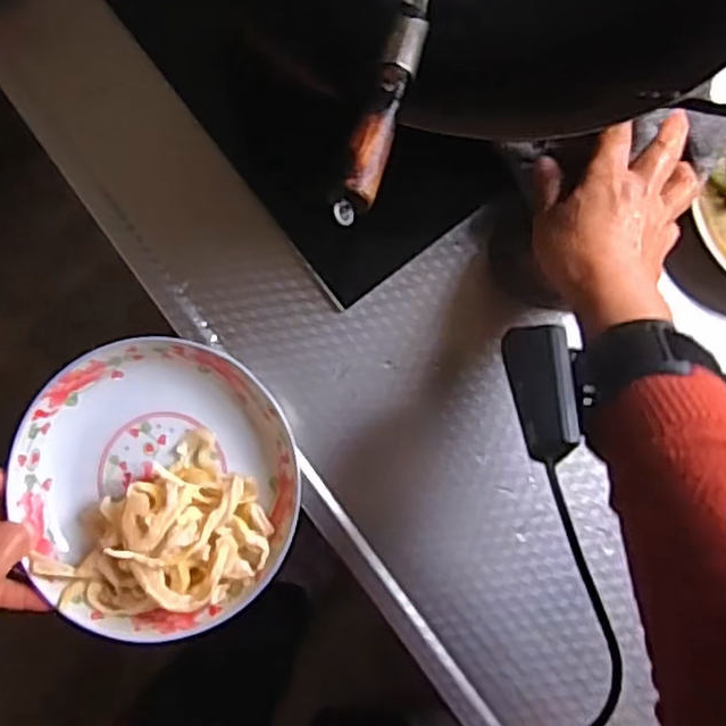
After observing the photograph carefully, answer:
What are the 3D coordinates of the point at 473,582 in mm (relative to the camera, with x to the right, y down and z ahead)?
(71, 142, 539)

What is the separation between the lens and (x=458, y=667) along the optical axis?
0.536 m

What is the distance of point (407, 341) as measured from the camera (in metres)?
0.540

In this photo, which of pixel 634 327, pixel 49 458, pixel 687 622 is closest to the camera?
pixel 687 622

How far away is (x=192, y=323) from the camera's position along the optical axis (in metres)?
0.523

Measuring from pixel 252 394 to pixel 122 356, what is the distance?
85 millimetres

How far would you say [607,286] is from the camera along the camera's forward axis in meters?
0.422

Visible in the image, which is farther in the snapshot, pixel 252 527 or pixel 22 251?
pixel 22 251

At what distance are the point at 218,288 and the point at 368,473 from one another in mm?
169

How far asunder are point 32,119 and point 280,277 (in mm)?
224

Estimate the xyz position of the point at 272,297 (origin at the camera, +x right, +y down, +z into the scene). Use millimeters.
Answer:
(-68, -52, 532)

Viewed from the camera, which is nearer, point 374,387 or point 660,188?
point 660,188

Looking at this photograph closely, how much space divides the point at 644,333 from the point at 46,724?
3.963 ft

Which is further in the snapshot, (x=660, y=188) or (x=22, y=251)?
(x=22, y=251)

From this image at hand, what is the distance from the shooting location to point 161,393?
46.2cm

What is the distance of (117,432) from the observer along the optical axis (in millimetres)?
462

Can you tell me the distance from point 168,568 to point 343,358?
18.7 cm

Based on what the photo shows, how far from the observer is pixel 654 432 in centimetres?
35.8

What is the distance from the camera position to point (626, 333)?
0.398m

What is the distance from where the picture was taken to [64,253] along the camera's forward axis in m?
1.295

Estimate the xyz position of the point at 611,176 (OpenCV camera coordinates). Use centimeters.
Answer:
(15.3, -12.1, 46.7)

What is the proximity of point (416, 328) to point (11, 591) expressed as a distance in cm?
30.8

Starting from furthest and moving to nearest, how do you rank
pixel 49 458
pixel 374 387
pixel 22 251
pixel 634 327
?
pixel 22 251
pixel 374 387
pixel 49 458
pixel 634 327
